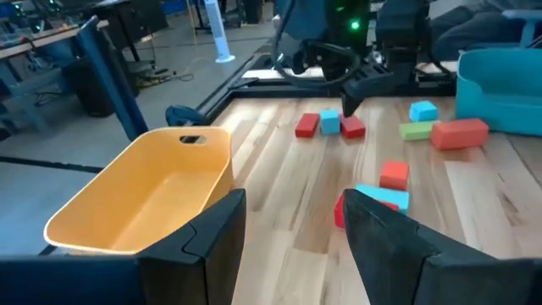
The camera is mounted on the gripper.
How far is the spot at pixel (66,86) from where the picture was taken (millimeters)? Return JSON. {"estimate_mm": 3146}
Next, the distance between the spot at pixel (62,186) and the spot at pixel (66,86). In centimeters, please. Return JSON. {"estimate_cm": 175.5}
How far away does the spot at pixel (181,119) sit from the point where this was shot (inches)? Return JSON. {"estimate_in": 22.0}
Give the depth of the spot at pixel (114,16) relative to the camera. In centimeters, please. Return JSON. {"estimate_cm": 353.0}
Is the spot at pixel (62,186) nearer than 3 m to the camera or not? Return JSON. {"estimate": true}
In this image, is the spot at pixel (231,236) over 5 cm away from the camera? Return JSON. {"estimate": true}
